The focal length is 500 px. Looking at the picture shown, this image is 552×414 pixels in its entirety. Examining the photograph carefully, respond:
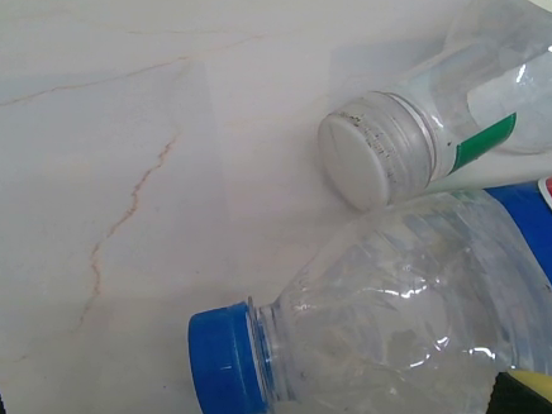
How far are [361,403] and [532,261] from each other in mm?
57

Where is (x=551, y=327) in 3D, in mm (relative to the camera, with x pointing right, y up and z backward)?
(65, -29, -123)

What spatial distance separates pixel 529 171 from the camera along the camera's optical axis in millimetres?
209

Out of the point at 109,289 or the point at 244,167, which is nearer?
the point at 109,289

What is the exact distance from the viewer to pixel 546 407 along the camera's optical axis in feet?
0.264

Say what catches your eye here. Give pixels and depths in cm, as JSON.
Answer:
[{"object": "blue-capped blue-label bottle", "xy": [422, 315], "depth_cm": 13.2}, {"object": "white-capped green-white-label bottle", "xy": [485, 87], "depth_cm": 17.5}]

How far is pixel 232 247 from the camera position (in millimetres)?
190

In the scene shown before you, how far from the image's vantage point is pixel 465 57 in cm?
18.1

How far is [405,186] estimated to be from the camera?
168 millimetres

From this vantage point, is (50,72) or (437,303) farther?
(50,72)

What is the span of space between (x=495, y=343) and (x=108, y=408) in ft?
0.374

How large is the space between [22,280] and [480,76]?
0.600 ft

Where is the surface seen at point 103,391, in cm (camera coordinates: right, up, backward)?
(-5.6, -6.0, -15.6)

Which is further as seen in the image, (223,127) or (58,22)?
(58,22)

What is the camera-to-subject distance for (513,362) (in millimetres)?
123

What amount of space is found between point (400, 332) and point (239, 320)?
0.042 m

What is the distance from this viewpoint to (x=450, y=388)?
5.00 inches

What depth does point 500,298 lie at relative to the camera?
12.9cm
